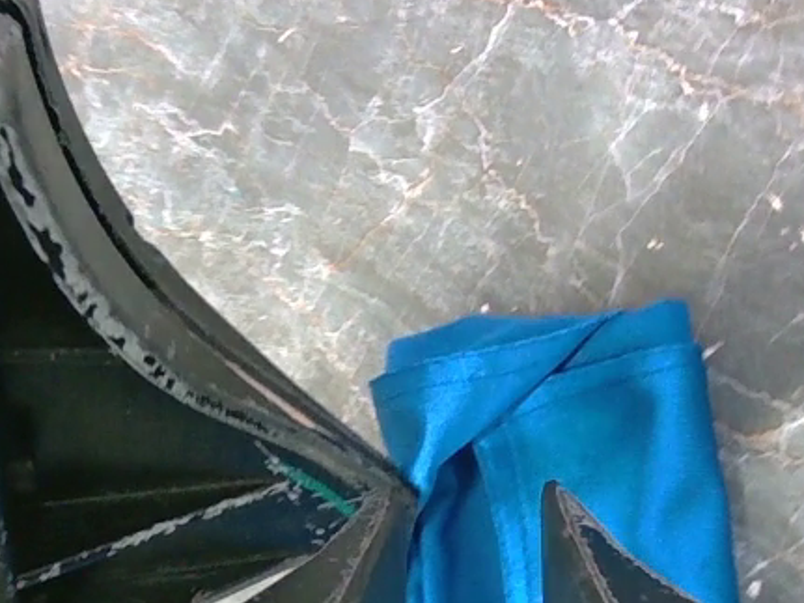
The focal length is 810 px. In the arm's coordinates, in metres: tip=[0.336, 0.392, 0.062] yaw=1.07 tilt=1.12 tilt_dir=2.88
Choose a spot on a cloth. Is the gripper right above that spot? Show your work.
Cloth: pixel (521, 402)
Spot straight below the gripper: (572, 519)
Gap right in the image ≈ -0.002 m
Gap up in the image ≈ 0.024 m
Image right, in the arm's axes = (cos(yaw), sin(yaw)) = (cos(1.07), sin(1.07)) = (0.480, 0.877)
Image up, in the arm's axes = (-sin(yaw), cos(yaw)) = (-0.877, 0.480)
Move = gap right × image right + gap up × image up = -0.002 × (0.480, 0.877) + 0.024 × (-0.877, 0.480) = (-0.022, 0.010) m
Target = tip + move = (0.336, 0.392) + (-0.022, 0.010) = (0.314, 0.402) m
Distance to move = √((-0.022)² + 0.010²) = 0.024 m
Lined up (within 0.02 m)? 0.024 ≥ 0.02, so no
